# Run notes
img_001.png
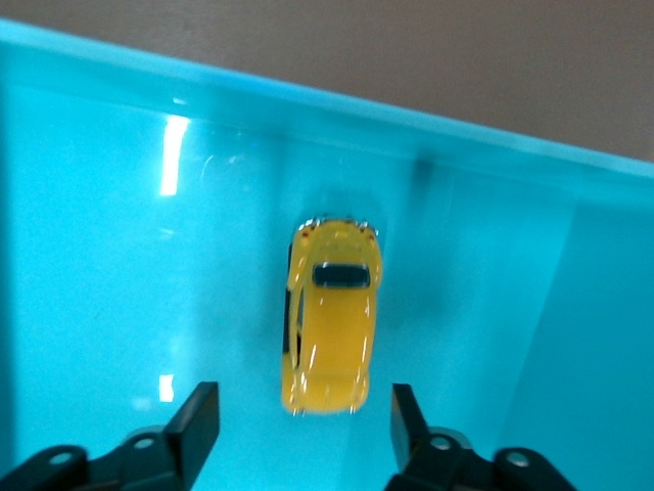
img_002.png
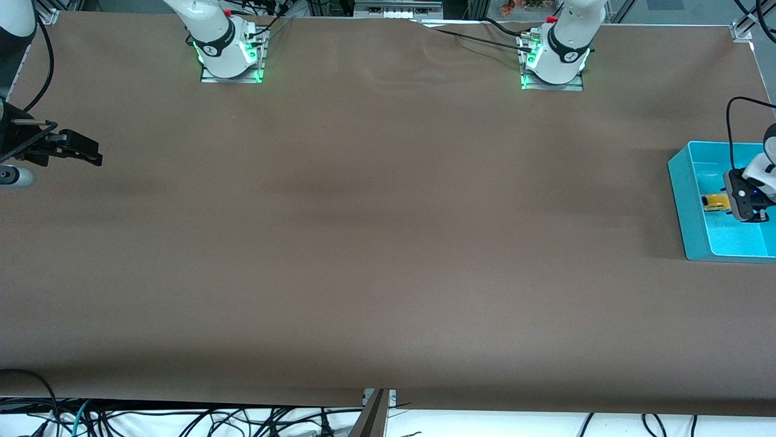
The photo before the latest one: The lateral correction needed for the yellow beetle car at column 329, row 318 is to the right.
